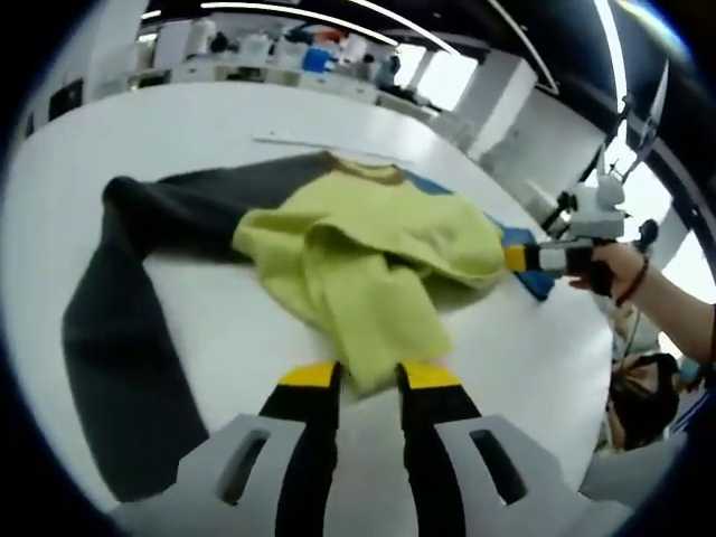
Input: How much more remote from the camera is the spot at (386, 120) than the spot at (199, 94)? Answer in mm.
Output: 289 millimeters
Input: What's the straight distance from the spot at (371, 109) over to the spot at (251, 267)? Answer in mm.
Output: 831 millimeters
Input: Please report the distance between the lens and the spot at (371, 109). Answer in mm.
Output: 742 millimeters
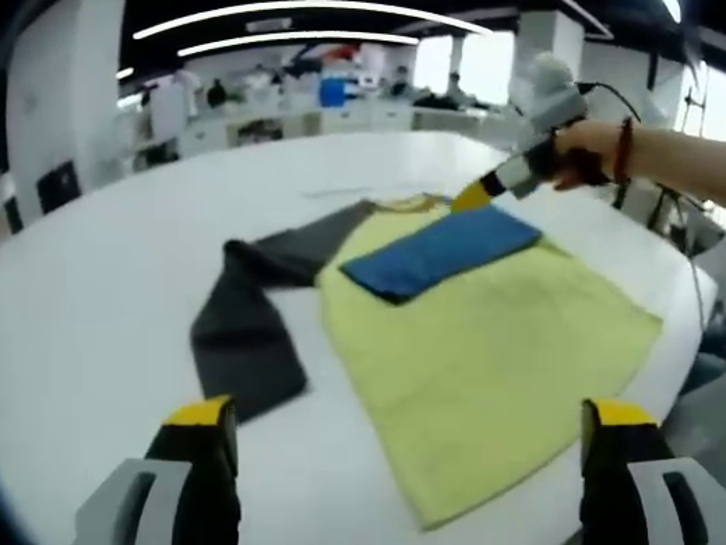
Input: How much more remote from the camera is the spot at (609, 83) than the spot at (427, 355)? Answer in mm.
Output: 2326 millimeters
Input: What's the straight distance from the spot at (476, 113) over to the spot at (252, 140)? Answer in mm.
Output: 3401 millimeters
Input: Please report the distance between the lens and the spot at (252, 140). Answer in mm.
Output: 4172 millimeters
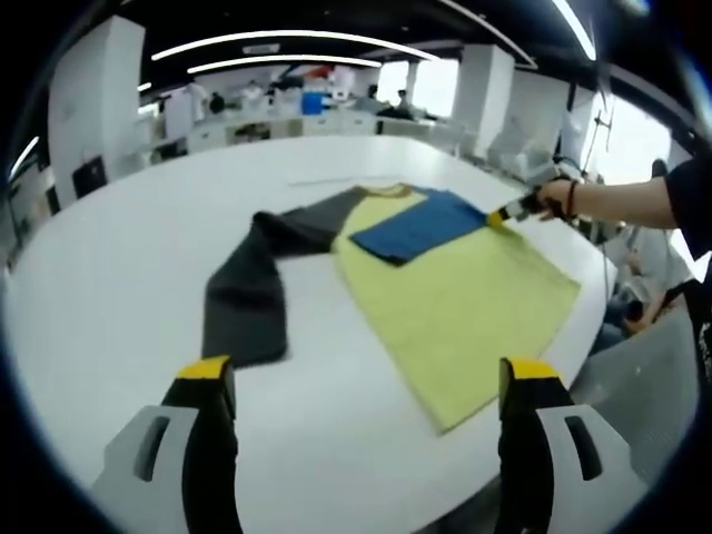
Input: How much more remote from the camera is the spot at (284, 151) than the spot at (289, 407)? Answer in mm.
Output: 582 millimeters
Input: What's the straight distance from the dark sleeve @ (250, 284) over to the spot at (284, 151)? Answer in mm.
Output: 663 millimeters
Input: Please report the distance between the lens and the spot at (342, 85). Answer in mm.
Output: 4945 millimeters
